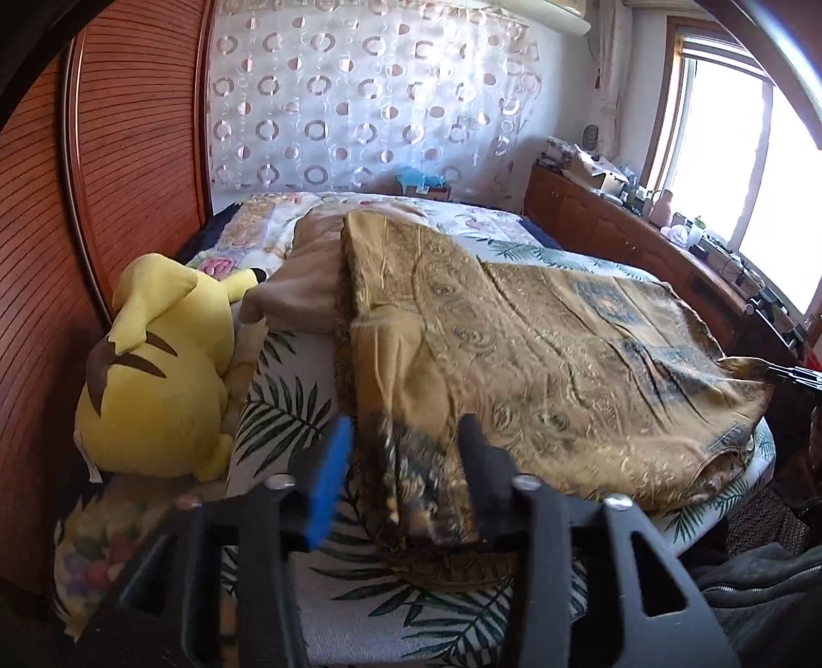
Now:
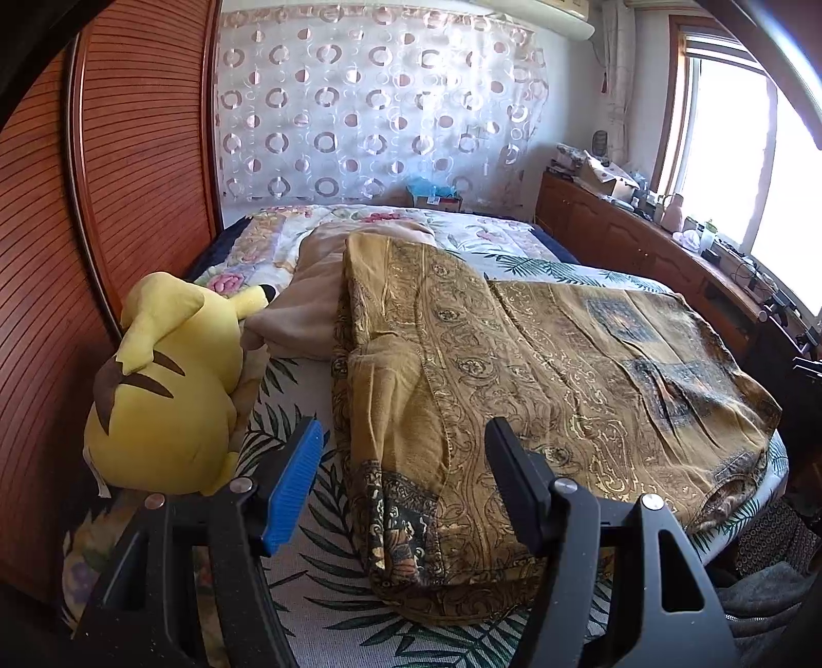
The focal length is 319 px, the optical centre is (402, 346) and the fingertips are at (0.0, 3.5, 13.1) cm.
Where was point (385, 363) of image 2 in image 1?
[388, 327]
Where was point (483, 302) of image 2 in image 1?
[477, 281]
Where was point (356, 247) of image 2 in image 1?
[355, 224]
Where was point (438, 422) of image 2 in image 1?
[443, 381]
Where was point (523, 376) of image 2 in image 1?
[519, 347]
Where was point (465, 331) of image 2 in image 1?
[461, 305]
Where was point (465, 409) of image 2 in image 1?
[467, 371]
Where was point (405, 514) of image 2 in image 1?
[415, 466]
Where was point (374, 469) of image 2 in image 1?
[385, 418]
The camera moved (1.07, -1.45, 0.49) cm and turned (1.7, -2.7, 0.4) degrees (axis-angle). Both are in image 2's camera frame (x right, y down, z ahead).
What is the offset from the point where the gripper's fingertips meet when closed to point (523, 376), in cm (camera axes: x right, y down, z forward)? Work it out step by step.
In image 1: (519, 347)
Lens distortion: too large to triangulate
Estimated depth ~ 21.7 cm
Right of the camera ~ 8.7 cm
Down from the camera ~ 2.2 cm
From the fingertips = (right, down, depth) - fingertips = (8.7, 2.2, 21.7) - (0.0, 3.5, 13.1) = (8.7, -1.3, 8.6) cm
If I closed now, would that point be between the fingertips? no
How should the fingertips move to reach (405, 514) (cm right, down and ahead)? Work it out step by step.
In image 1: (415, 466)
Lens distortion: too large to triangulate
Estimated depth ~ 13.6 cm
Right of the camera ~ 0.1 cm
Down from the camera ~ 7.9 cm
From the fingertips = (right, down, depth) - fingertips = (0.1, 7.9, 13.6) - (0.0, 3.5, 13.1) = (0.1, 4.4, 0.5) cm
If I closed now, would that point be between the fingertips? no
